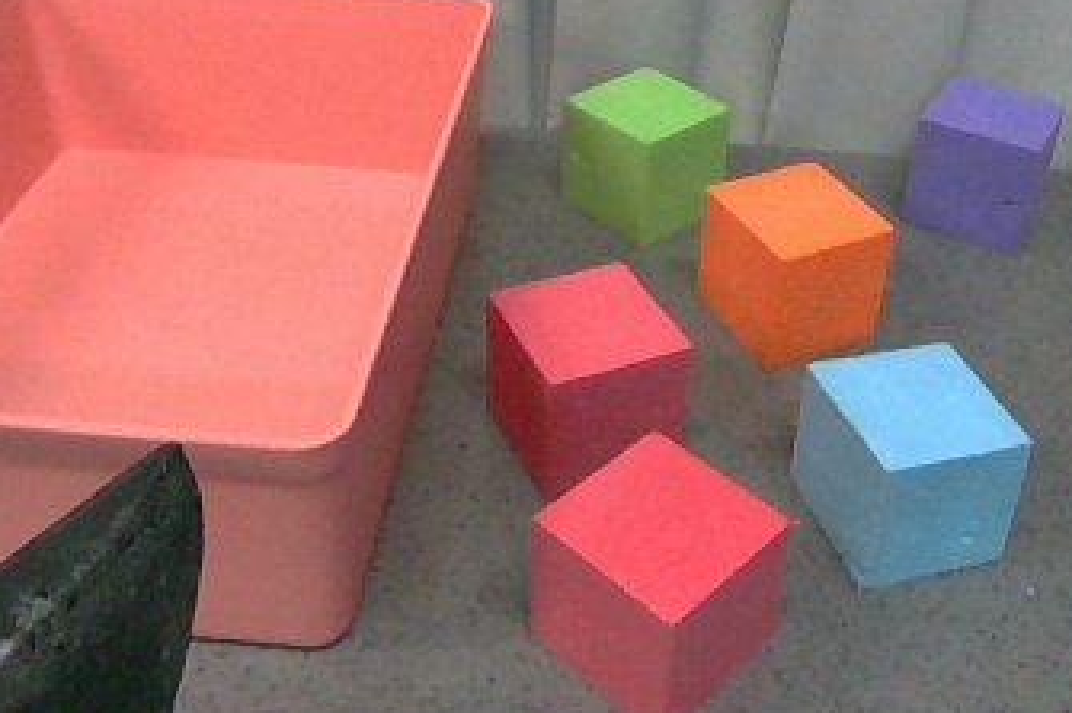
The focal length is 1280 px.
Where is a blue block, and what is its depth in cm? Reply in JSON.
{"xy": [910, 458], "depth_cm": 43.2}
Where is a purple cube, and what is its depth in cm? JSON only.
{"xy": [987, 139], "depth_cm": 62.6}
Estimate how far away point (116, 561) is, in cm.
8.4
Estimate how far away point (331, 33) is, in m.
0.641
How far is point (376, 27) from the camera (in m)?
0.637
